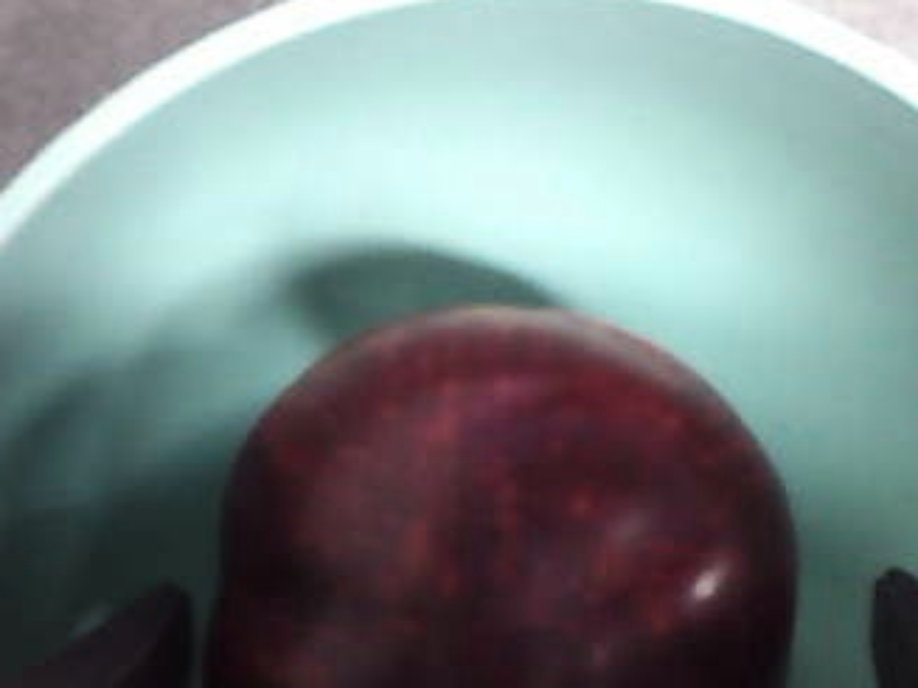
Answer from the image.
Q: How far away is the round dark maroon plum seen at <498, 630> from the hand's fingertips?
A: 2.1 cm.
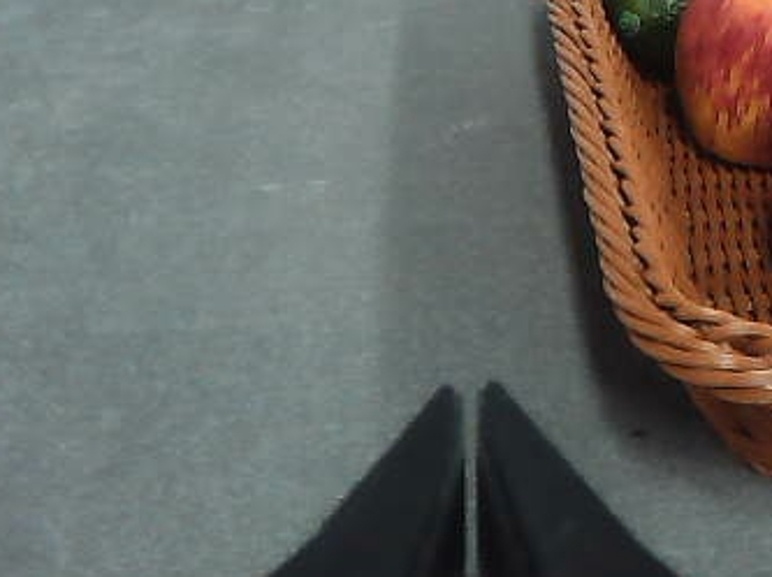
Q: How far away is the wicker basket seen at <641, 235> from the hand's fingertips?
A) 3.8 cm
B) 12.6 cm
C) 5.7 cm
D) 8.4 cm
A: B
